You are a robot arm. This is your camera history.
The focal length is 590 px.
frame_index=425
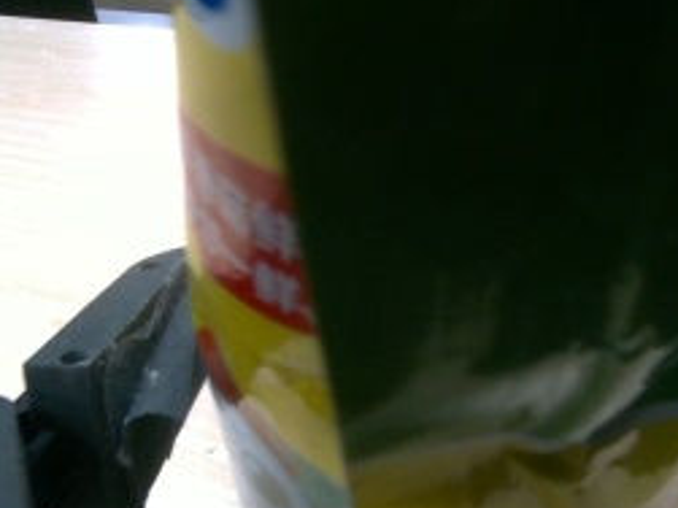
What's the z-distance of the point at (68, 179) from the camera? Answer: Maybe 304 millimeters.
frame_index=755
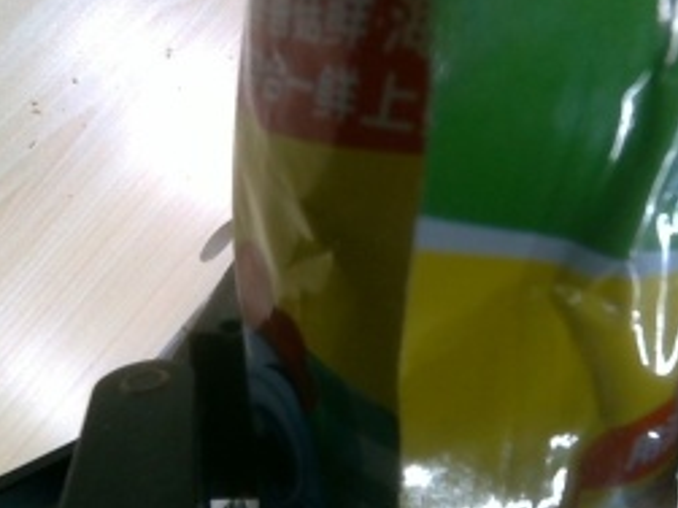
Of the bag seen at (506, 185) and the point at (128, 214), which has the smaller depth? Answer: Looks like the bag seen at (506, 185).
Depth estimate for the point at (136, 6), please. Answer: I'd say 265 millimeters.
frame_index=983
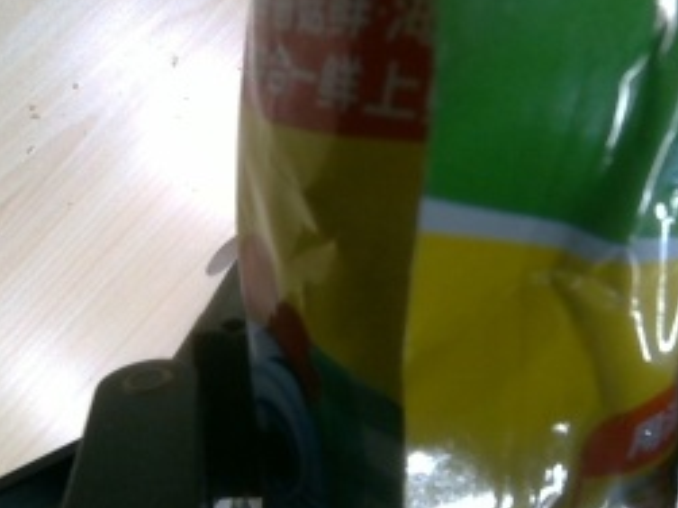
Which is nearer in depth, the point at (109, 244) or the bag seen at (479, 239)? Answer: Going with the bag seen at (479, 239).
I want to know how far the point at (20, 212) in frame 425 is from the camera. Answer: 280 millimeters from the camera.
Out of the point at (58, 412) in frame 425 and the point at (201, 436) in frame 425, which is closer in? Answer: the point at (58, 412) in frame 425
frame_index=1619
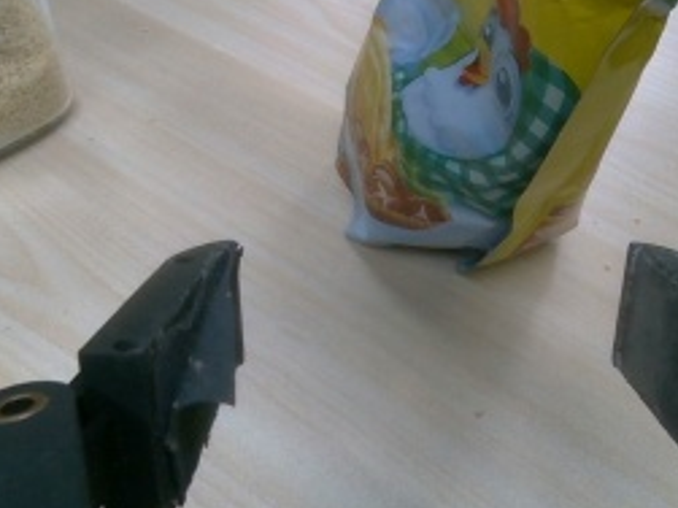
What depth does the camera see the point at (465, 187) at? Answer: Maybe 147 millimeters.
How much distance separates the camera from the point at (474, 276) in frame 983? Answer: Roughly 55 millimeters.
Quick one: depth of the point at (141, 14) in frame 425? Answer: Somewhere near 1663 millimeters.
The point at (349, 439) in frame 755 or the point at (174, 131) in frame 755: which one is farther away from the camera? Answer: The point at (174, 131) in frame 755, I'd say.
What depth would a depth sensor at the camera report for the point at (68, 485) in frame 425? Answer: The point at (68, 485) in frame 425 sits about 69 millimeters away.
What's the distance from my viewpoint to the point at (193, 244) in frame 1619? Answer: 191 millimeters from the camera.
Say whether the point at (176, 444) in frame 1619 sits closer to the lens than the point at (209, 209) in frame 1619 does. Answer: Yes.
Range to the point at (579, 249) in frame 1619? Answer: 203 millimeters or so.
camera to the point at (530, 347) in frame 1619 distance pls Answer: 176 millimeters, roughly.
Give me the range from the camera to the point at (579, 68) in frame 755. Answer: It's 50 millimeters away.
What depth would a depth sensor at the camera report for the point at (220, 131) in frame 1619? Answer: Estimated at 228 millimeters.
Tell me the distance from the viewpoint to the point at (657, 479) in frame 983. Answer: The depth is 66 millimeters.
